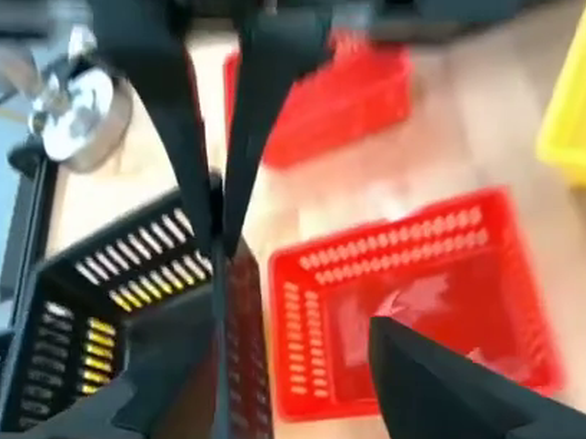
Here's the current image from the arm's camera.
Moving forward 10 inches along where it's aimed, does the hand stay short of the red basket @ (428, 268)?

no

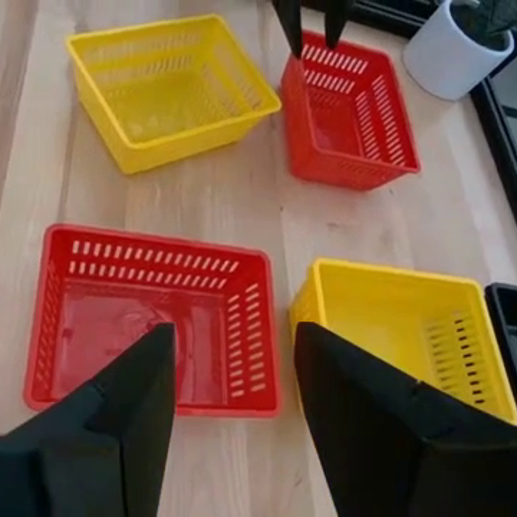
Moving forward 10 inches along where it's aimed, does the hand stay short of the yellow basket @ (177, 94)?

yes

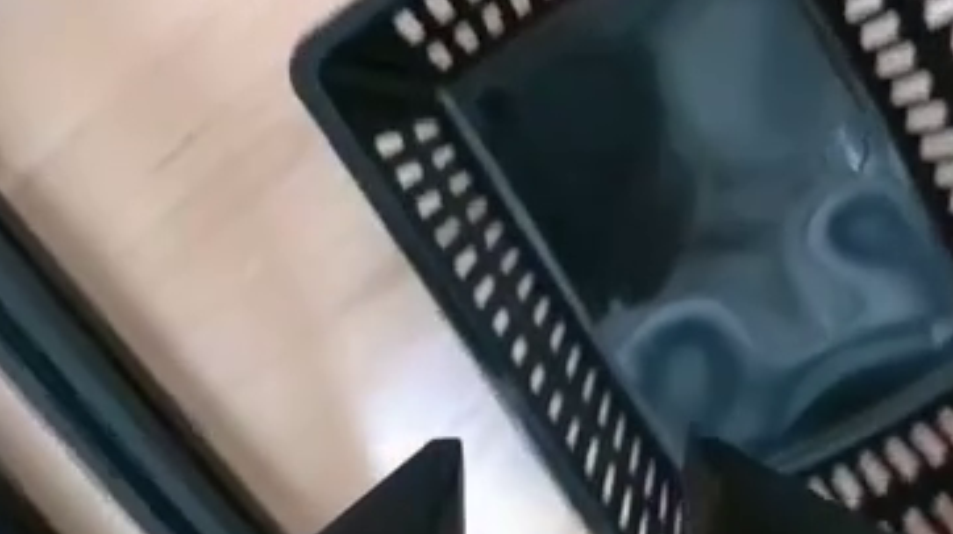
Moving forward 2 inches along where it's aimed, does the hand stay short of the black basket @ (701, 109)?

yes

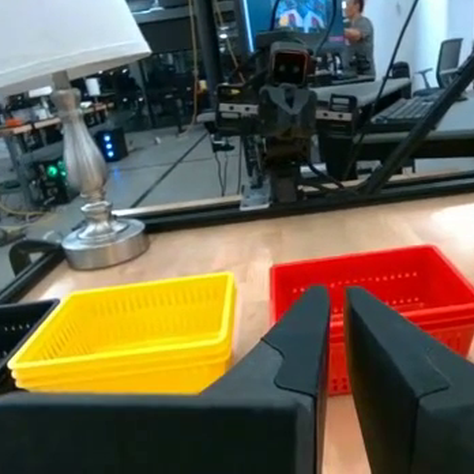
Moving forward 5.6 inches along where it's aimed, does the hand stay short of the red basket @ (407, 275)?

yes

